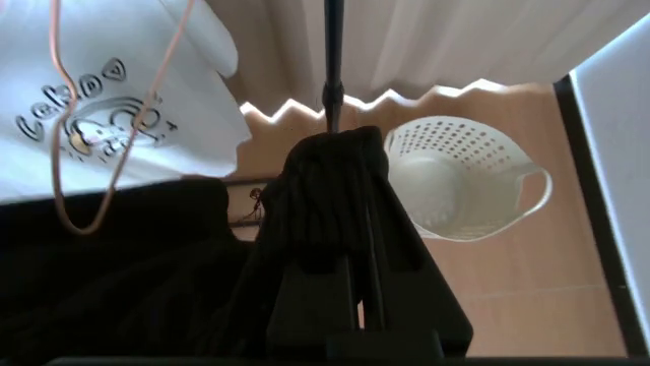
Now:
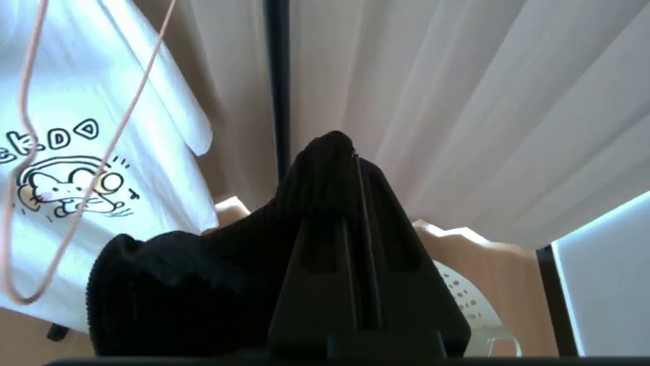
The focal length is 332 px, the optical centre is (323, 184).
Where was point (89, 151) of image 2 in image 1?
[122, 93]
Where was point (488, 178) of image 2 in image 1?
[505, 17]
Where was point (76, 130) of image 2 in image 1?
[105, 74]
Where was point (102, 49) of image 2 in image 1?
out of view
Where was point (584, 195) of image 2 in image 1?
[610, 11]
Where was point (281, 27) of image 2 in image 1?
out of view
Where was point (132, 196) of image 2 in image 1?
[171, 128]
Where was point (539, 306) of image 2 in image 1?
[558, 136]
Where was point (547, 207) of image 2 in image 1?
[568, 35]
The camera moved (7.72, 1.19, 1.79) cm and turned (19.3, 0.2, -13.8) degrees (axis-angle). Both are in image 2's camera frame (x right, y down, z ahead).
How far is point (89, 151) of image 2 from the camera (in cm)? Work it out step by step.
In image 1: (122, 93)
Lens distortion: small
With the camera's turn undone = (122, 93) rotated by (-19.3, -0.2, 13.8) degrees = (145, 163)
Shift in x = 145 - 89 = 56 px
Pixels from centre = 145 - 323 = -178 px
Depth = (focal length * move right - pixels from centre * move ahead) / shift = (332 * 7.72 - (-178) * 1.79) / 56 = (2563.04 - (-318.62)) / 56 = 2881.66 / 56 = 51.5 cm
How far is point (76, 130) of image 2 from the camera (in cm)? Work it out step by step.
In image 1: (105, 74)
Lens distortion: small
With the camera's turn undone = (105, 74) rotated by (-19.3, -0.2, 13.8) degrees = (137, 144)
Shift in x = 137 - 76 = 61 px
Pixels from centre = 137 - 323 = -186 px
Depth = (focal length * move right - pixels from centre * move ahead) / shift = (332 * 7.72 - (-186) * 1.79) / 61 = (2563.04 - (-332.94)) / 61 = 2895.98 / 61 = 47.5 cm
